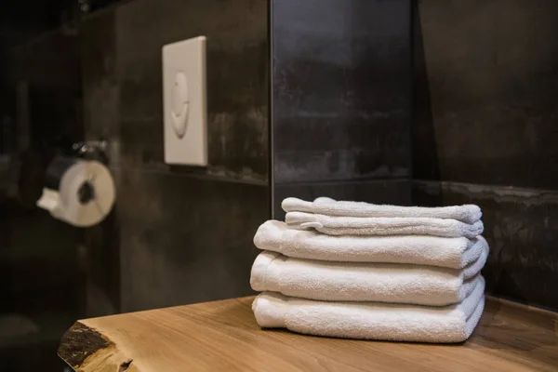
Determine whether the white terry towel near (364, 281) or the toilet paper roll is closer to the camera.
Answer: the white terry towel
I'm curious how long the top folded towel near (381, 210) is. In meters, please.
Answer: 0.25 metres
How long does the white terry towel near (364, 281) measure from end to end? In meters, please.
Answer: 0.27 metres
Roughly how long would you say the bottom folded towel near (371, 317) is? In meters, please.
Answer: 0.27 metres
